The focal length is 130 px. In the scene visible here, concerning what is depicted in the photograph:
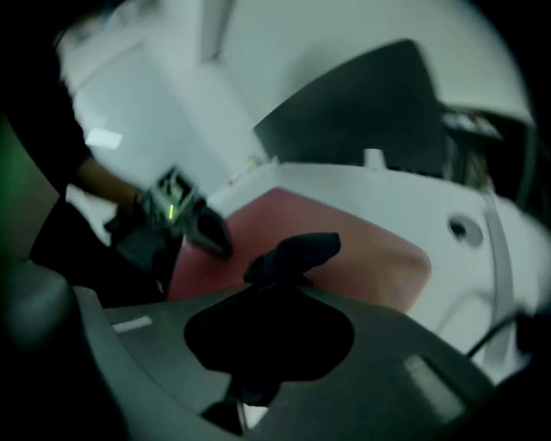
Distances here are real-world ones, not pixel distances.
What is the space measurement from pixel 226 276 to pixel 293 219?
0.559ft

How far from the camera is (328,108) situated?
0.833 feet

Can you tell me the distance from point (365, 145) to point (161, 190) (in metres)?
0.408

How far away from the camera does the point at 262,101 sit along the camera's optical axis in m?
0.640

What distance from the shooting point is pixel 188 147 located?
0.736 m

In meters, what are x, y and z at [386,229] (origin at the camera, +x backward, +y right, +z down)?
(-0.152, 0.159, 0.017)

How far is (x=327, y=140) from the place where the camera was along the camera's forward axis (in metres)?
0.338

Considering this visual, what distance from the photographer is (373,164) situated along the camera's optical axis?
25.7cm

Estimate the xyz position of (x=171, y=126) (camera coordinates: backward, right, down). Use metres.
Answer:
(-0.637, -0.702, -0.624)

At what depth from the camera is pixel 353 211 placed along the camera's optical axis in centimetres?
20.9

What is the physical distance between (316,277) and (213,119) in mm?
1056

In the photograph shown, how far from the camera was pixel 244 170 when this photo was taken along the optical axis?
2.988ft

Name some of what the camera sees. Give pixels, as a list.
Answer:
- cloth [293, 254]

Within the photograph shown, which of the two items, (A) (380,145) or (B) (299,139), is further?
(B) (299,139)

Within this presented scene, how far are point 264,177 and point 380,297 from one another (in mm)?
598

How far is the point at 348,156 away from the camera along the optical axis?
12.54 inches

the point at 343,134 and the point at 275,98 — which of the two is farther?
the point at 275,98

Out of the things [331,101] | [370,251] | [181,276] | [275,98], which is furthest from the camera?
[275,98]
